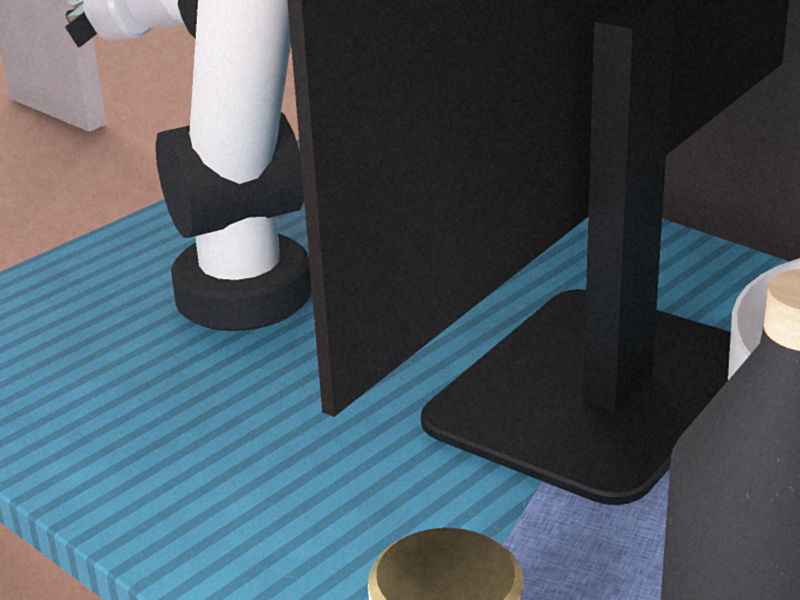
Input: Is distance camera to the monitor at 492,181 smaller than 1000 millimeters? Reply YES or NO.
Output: YES
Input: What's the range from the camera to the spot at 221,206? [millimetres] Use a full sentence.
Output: The distance between the camera and the spot at 221,206 comes out to 1023 millimeters.
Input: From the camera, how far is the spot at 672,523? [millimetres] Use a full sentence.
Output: The camera is separated from the spot at 672,523 by 526 millimeters.
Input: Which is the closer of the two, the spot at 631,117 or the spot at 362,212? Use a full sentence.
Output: Between the spot at 362,212 and the spot at 631,117, the nearer to the camera turns out to be the spot at 362,212.
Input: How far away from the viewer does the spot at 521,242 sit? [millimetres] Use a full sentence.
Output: In this image, the depth of the spot at 521,242 is roughly 820 millimeters.
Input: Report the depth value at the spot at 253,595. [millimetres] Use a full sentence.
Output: The z-distance from the camera to the spot at 253,595 is 815 millimeters.
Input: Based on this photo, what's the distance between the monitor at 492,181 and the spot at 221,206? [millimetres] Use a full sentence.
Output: As the crow flies, the monitor at 492,181 to the spot at 221,206 is 310 millimeters.
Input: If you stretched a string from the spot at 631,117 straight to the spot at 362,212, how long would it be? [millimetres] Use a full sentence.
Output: The real-world distance between the spot at 631,117 and the spot at 362,212 is approximately 233 millimeters.
